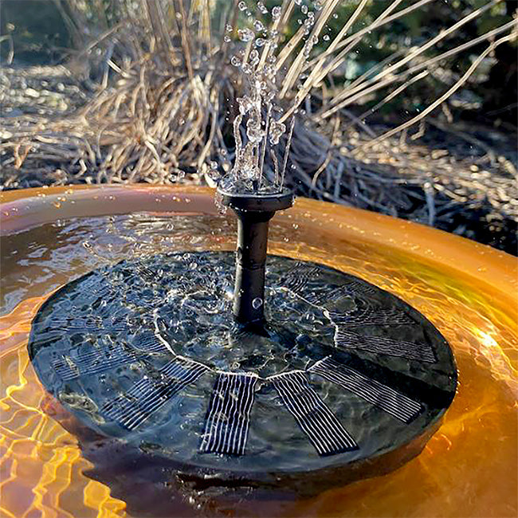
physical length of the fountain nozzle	1.9 inches.
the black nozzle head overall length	1.1 inches.
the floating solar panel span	6.1 inches.
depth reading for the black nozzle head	12.6 inches.
